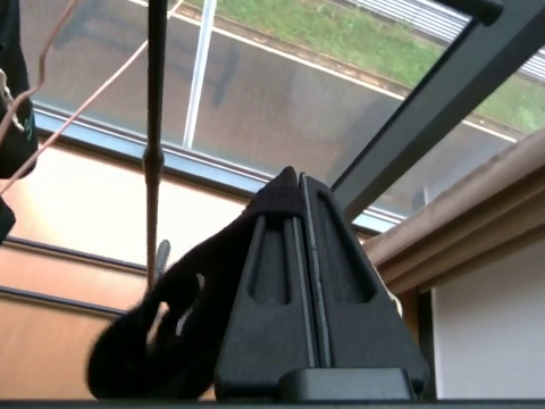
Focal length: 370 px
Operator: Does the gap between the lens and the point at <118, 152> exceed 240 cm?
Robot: no
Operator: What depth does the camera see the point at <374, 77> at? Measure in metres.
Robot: around 1.023 m
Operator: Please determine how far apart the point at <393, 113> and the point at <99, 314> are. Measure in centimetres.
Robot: around 110.5 cm
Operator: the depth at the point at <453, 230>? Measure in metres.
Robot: around 1.028 m
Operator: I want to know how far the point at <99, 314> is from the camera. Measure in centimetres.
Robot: around 115.5 cm
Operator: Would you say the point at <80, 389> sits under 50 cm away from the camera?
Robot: no
